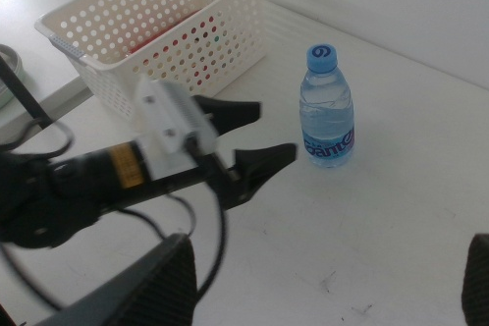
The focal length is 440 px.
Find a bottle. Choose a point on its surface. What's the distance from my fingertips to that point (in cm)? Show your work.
Where the fingertips would meet: pixel (329, 266), depth ≈ 11.9 cm
Bottle: pixel (328, 109), depth ≈ 49.2 cm
Forward = object depth - fingertip depth = 49.2 - 11.9 = 37.3 cm
Right of the fingertips ≈ 1.9 cm
Down from the fingertips ≈ -7.5 cm
Distance = sqrt(forward^2 + right^2 + down^2) = sqrt(37.3^2 + 1.9^2 + (-7.5)^2) = 38.1 cm
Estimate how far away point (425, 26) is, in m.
0.635
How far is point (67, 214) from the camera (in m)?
0.355
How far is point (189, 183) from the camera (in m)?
0.401
